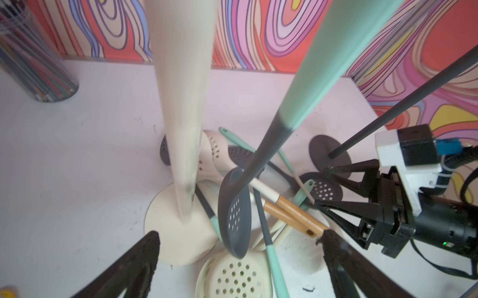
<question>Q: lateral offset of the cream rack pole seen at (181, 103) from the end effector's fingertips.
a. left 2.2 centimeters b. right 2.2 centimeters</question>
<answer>a</answer>
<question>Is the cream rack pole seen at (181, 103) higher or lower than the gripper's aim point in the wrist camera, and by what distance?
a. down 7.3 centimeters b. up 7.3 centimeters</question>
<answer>b</answer>
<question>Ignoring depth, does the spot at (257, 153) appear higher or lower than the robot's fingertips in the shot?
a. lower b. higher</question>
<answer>b</answer>
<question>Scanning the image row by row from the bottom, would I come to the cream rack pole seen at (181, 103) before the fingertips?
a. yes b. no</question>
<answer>b</answer>
